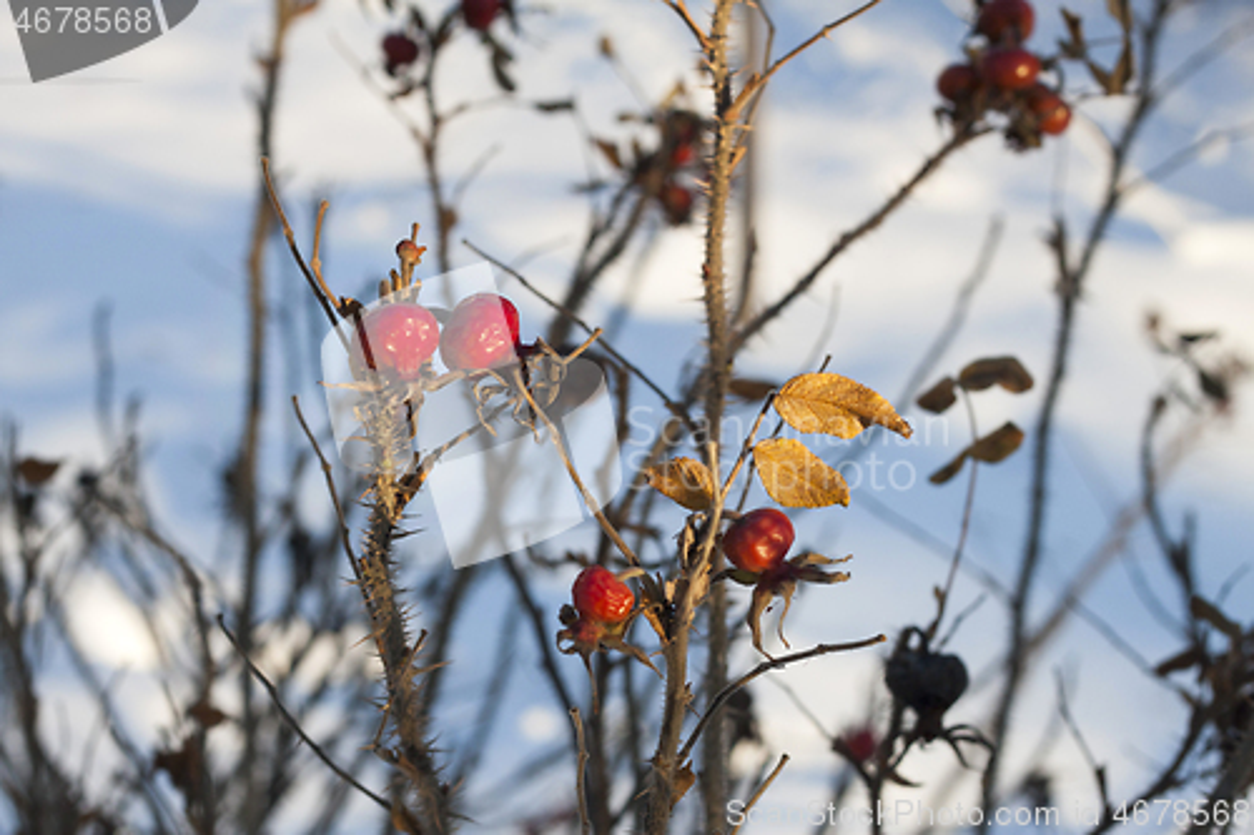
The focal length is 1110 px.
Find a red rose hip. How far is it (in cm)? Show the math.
Location: (480, 334)
Endpoints: (445, 364), (512, 304)
Size in pixels = √((512 - 445)² + (364 - 304)²) = 90 px
Actual size ≈ 2.1 cm
Distance = focal length · actual size / size in pixels = 1110 · 2.1 / 90 = 25.9 cm
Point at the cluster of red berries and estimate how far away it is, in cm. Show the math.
Location: (425, 337)
Endpoints: (352, 347), (517, 327)
Size in pixels = √((517 - 352)² + (347 - 327)²) = 166 px
Actual size ≈ 3.8 cm
Distance = focal length · actual size / size in pixels = 1110 · 3.8 / 166 = 25.4 cm
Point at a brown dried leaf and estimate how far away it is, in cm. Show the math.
Location: (836, 407)
Endpoints: (776, 397), (909, 425)
Size in pixels = √((909 - 776)² + (425 - 397)²) = 136 px
Actual size ≈ 3.3 cm
Distance = focal length · actual size / size in pixels = 1110 · 3.3 / 136 = 26.9 cm
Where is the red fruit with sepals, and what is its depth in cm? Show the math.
Location: (395, 342)
Endpoints: (349, 362), (437, 322)
Size in pixels = √((437 - 349)² + (362 - 322)²) = 97 px
Actual size ≈ 2.2 cm
Distance = focal length · actual size / size in pixels = 1110 · 2.2 / 97 = 25.2 cm
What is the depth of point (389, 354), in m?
0.252
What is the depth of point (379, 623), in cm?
26.1
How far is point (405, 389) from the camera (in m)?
0.257
